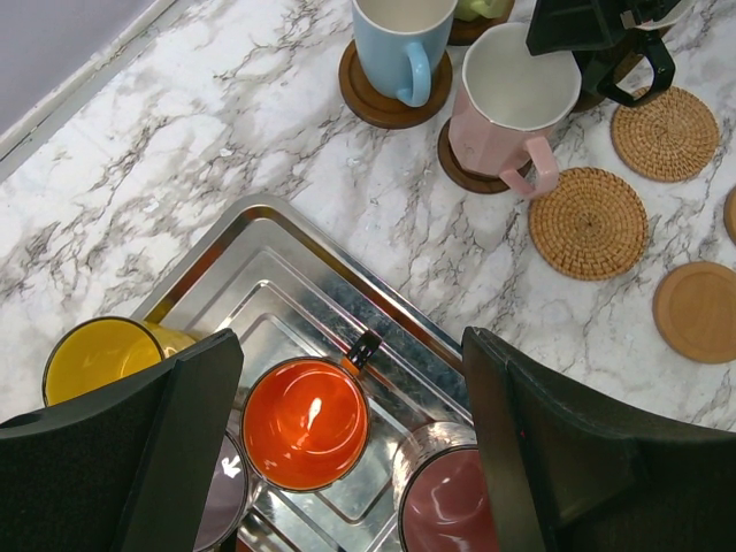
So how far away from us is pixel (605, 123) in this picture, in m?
About 0.431 m.
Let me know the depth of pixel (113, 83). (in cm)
About 44.8 cm.
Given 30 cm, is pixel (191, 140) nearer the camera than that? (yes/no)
No.
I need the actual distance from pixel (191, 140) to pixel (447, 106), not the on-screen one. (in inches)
About 9.9 in.
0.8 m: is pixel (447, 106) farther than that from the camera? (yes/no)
No.
